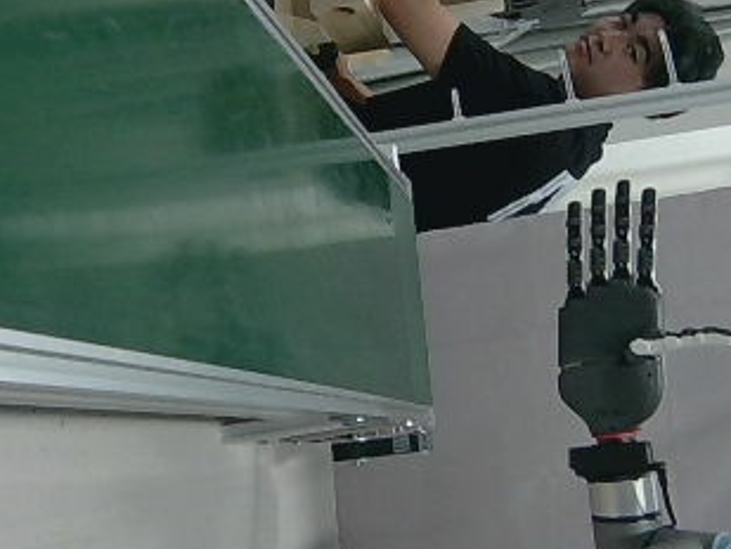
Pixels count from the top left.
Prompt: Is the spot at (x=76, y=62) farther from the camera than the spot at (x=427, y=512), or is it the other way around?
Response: The spot at (x=427, y=512).

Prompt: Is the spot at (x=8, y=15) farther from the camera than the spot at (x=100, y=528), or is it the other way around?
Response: The spot at (x=100, y=528).

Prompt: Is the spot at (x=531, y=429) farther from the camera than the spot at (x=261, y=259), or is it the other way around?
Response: The spot at (x=531, y=429).

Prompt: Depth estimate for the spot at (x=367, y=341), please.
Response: 1.013m.

